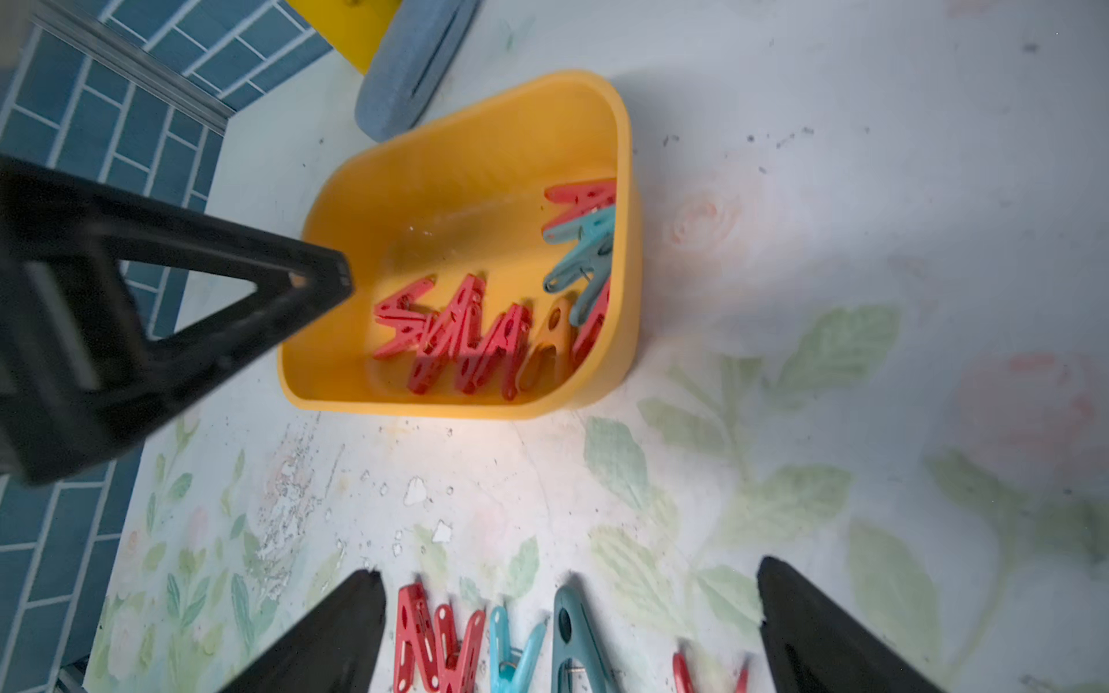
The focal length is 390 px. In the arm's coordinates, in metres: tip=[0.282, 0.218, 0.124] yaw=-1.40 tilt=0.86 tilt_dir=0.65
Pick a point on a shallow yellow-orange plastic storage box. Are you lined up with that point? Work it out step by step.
Shallow yellow-orange plastic storage box: pixel (436, 205)
Where the gripper would land if lowered vertically: (669, 529)
Offset right in the image ~ -0.160 m
Offset up in the image ~ 0.210 m
Image right, in the arm's axes = (cos(yaw), sin(yaw)) = (cos(-1.40), sin(-1.40)) = (0.170, -0.985)
Image up, in the arm's axes = (-sin(yaw), cos(yaw)) = (0.985, 0.170)
Move = offset right * image right + offset up * image up = -0.160 * (0.170, -0.985) + 0.210 * (0.985, 0.170) = (0.180, 0.193) m
Target = tip + move = (0.282, 0.218) + (0.180, 0.193) = (0.462, 0.411) m
Length of the move = sqrt(0.180**2 + 0.193**2) = 0.264 m
Lined up (within 0.02 m)? 0.264 >= 0.02, so no
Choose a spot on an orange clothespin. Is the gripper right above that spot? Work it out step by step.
Orange clothespin: pixel (556, 333)
Where the gripper would land if lowered vertically: (669, 529)
Offset right in the image ~ -0.054 m
Offset up in the image ~ 0.098 m
Image right, in the arm's axes = (cos(yaw), sin(yaw)) = (cos(-1.40), sin(-1.40)) = (0.170, -0.985)
Image up, in the arm's axes = (-sin(yaw), cos(yaw)) = (0.985, 0.170)
Move = offset right * image right + offset up * image up = -0.054 * (0.170, -0.985) + 0.098 * (0.985, 0.170) = (0.087, 0.070) m
Target = tip + move = (0.282, 0.218) + (0.087, 0.070) = (0.369, 0.288) m
Length of the move = sqrt(0.087**2 + 0.070**2) = 0.112 m
Lined up (within 0.02 m)? 0.112 >= 0.02, so no
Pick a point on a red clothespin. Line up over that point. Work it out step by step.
Red clothespin: pixel (591, 196)
Where the gripper would land if lowered vertically: (669, 529)
Offset right in the image ~ -0.033 m
Offset up in the image ~ 0.180 m
Image right, in the arm's axes = (cos(yaw), sin(yaw)) = (cos(-1.40), sin(-1.40)) = (0.170, -0.985)
Image up, in the arm's axes = (-sin(yaw), cos(yaw)) = (0.985, 0.170)
Move = offset right * image right + offset up * image up = -0.033 * (0.170, -0.985) + 0.180 * (0.985, 0.170) = (0.172, 0.063) m
Target = tip + move = (0.282, 0.218) + (0.172, 0.063) = (0.454, 0.281) m
Length of the move = sqrt(0.172**2 + 0.063**2) = 0.183 m
Lined up before the move (within 0.02 m)? 0.183 >= 0.02, so no
